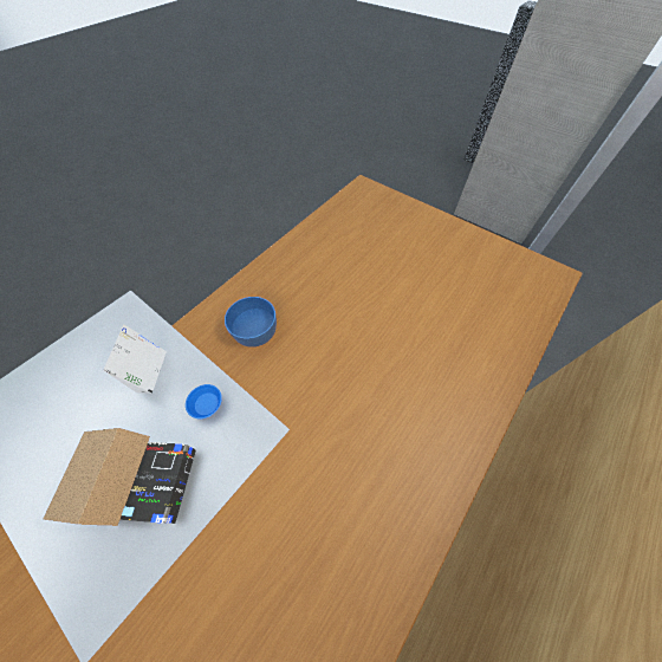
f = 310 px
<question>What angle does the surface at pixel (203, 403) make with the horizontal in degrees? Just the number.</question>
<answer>1</answer>
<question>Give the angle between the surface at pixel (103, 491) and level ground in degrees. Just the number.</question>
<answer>62</answer>
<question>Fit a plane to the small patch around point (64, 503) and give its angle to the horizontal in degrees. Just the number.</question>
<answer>28</answer>
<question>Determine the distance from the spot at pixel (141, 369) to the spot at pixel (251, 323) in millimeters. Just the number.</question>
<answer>183</answer>
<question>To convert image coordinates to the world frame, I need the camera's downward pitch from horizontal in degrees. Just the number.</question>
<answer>58</answer>
